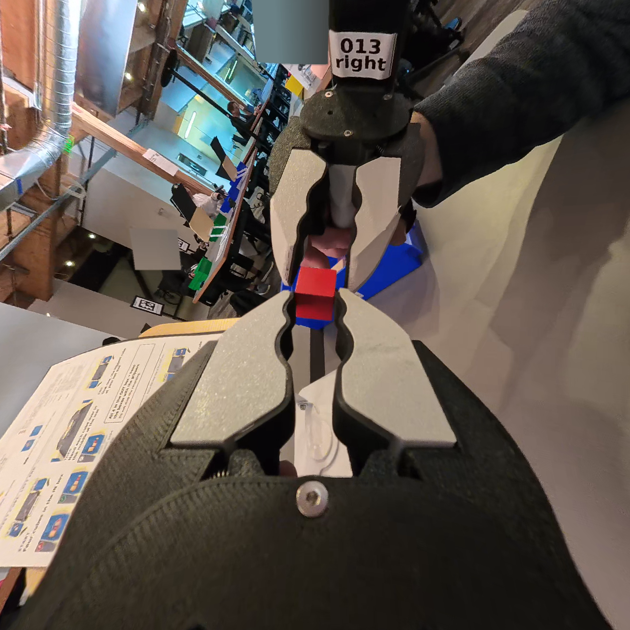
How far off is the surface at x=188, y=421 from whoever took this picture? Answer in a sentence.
In camera coordinates, the surface at x=188, y=421 has a depth of 6.6 centimetres.

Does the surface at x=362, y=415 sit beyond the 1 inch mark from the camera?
Yes.

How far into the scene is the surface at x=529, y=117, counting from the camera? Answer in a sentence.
The camera is separated from the surface at x=529, y=117 by 24.2 centimetres.

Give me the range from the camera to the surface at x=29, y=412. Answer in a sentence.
The surface at x=29, y=412 has a depth from the camera of 43.7 centimetres.

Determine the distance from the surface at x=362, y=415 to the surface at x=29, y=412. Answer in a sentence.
distance from the surface at x=362, y=415 to the surface at x=29, y=412 is roughly 62.5 centimetres

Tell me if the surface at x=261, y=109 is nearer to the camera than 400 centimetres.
No.

